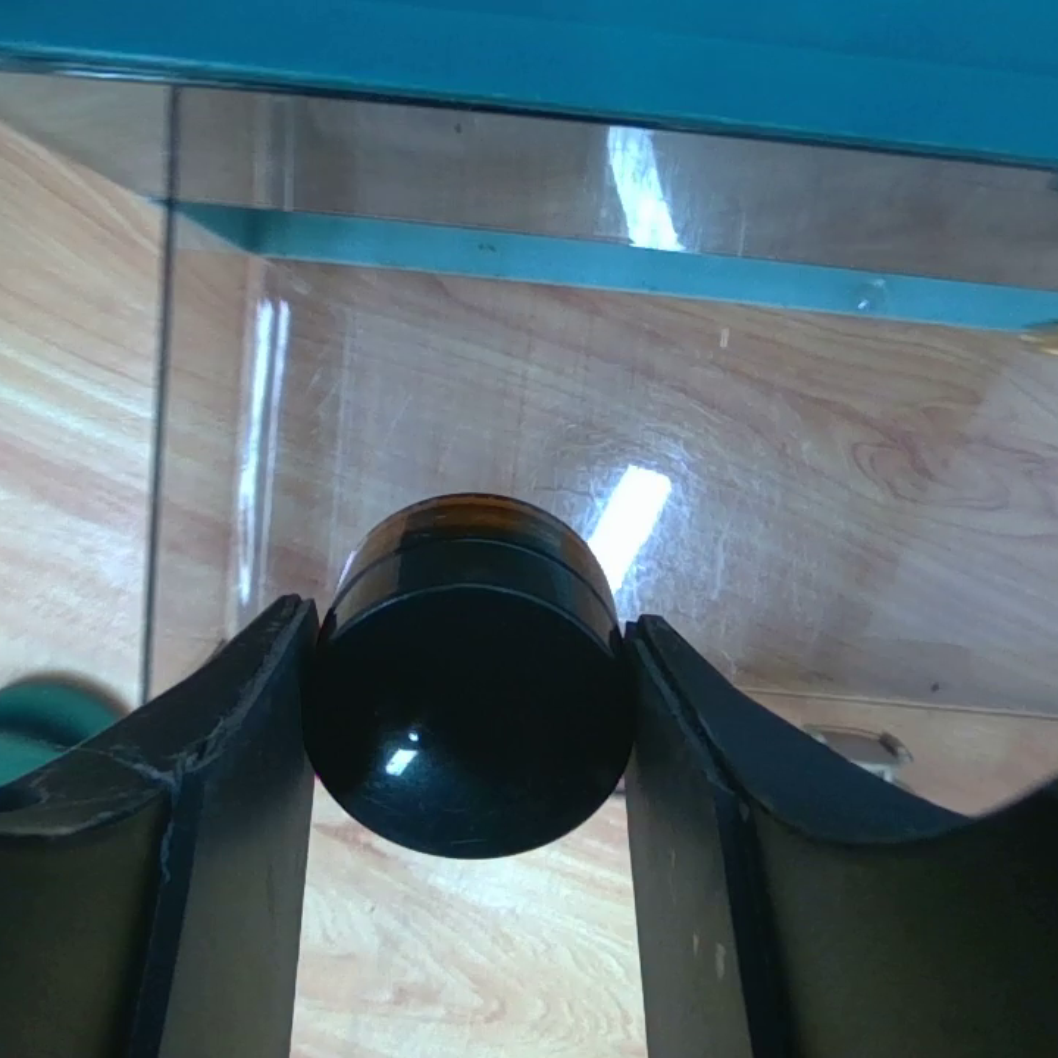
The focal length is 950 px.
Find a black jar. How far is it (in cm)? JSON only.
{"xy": [469, 706], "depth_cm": 12.6}
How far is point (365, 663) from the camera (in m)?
0.12
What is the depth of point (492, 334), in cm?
25.2
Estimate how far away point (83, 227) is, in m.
0.25
